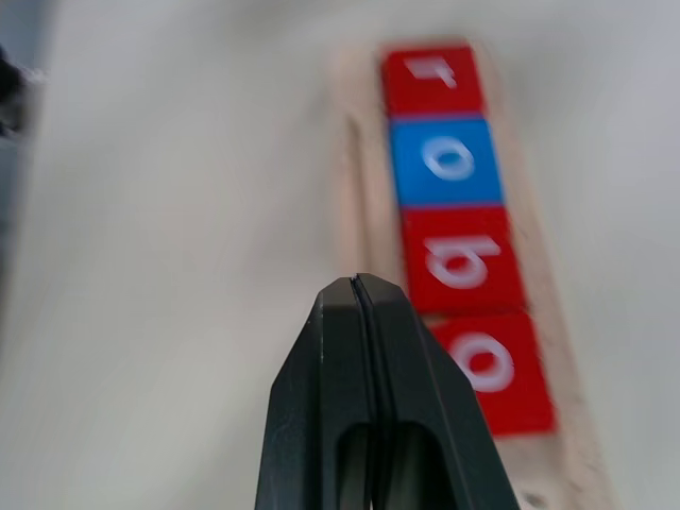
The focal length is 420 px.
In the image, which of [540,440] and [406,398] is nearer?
[406,398]

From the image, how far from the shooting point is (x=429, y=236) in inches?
4.77

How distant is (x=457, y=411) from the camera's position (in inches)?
2.33

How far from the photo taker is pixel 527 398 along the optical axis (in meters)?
0.106

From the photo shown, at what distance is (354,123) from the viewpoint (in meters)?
0.150

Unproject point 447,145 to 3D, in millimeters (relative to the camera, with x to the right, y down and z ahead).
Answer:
(36, -35, 133)

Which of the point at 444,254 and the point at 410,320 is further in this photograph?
the point at 444,254

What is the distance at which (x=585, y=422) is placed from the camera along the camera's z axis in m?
0.110

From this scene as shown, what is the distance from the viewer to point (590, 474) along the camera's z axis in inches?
4.17

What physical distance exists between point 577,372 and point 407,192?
0.229 ft

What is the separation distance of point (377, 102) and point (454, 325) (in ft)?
0.277

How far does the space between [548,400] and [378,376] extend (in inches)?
2.71

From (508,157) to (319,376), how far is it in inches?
4.38

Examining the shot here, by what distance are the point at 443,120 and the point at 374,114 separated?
0.081ft

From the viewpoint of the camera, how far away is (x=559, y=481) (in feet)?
0.346

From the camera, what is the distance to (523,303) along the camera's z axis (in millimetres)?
116

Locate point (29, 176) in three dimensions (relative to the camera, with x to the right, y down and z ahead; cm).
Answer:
(-12.5, -3.2, 17.0)

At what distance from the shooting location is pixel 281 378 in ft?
0.223

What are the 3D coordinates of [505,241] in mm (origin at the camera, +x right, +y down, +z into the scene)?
(50, -4, 121)

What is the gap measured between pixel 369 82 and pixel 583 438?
13.2 centimetres

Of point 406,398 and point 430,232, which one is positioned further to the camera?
point 430,232
